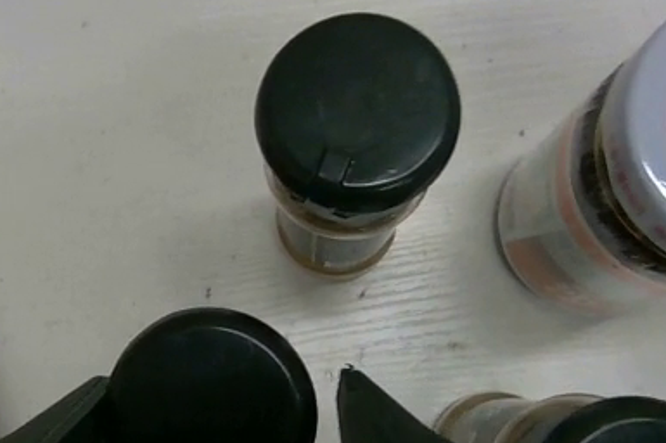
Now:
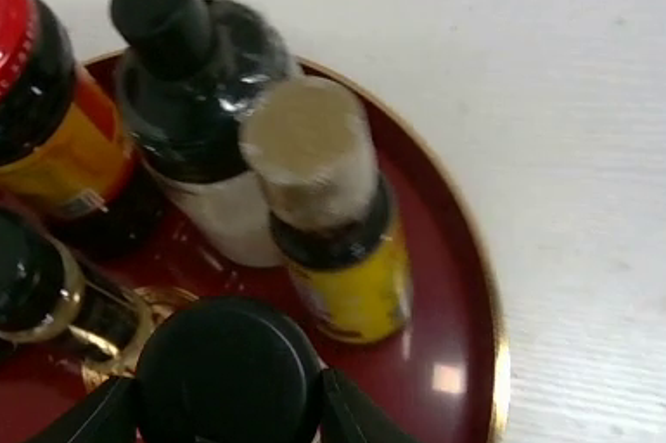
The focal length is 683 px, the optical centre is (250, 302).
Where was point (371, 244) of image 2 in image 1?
moved
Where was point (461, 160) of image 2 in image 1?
out of view
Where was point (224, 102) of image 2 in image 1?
out of view
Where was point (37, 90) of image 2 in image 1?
out of view
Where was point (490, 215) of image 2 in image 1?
out of view
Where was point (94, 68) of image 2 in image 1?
out of view
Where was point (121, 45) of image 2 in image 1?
out of view
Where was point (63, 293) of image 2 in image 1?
out of view
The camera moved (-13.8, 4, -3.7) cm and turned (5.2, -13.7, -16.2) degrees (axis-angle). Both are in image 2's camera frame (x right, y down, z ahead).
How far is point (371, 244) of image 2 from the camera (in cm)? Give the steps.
Match in image 1: it moved, so can't triangulate
Depth by eye ≈ 18.8 cm
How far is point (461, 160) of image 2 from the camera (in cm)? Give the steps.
Match in image 1: out of view, so can't triangulate
Depth by eye ≈ 30.4 cm
